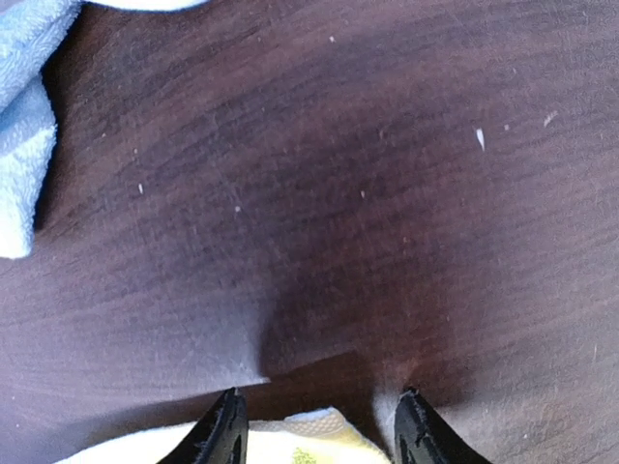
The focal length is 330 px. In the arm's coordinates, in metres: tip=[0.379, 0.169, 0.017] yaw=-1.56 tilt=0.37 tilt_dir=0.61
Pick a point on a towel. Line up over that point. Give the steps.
Towel: at (319, 437)
Where the gripper would land: (323, 394)
Gap right in the image: about 0.000 m
Gap up in the image: about -0.016 m
Image right, in the arm's axes = (cos(yaw), sin(yaw)) = (cos(-1.56), sin(-1.56)) = (0.011, -1.000)
Image up, in the arm's axes = (-sin(yaw), cos(yaw)) = (1.000, 0.011)
Move = gap right * image right + gap up * image up = 0.000 * (0.011, -1.000) + (-0.016) * (1.000, 0.011) = (-0.016, 0.000) m
Target = tip + move = (0.379, 0.169) + (-0.016, 0.000) = (0.363, 0.169) m
Distance to move = sqrt((-0.016)^2 + 0.000^2) = 0.016 m
Lined up to begin with (within 0.02 m)? 0.016 < 0.02, so yes
